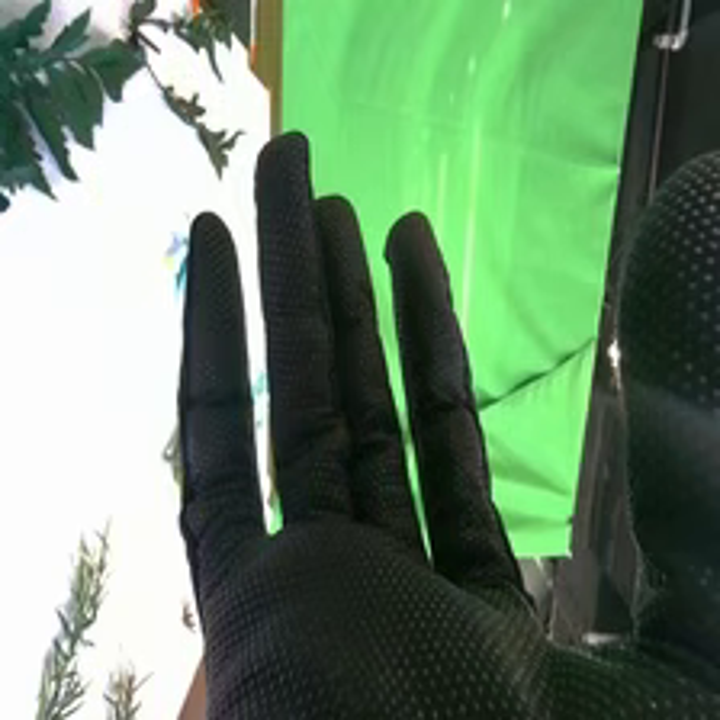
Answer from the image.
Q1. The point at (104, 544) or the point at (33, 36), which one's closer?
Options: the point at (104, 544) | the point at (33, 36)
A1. the point at (33, 36)

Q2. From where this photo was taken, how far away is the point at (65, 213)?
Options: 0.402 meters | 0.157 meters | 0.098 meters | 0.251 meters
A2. 0.157 meters

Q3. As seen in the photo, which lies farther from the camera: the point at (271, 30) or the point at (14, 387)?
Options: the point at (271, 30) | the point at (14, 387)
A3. the point at (271, 30)

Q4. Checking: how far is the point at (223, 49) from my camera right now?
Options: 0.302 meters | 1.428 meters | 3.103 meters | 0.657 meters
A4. 0.302 meters

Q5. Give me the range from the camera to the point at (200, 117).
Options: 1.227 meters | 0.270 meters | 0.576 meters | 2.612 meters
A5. 0.270 meters

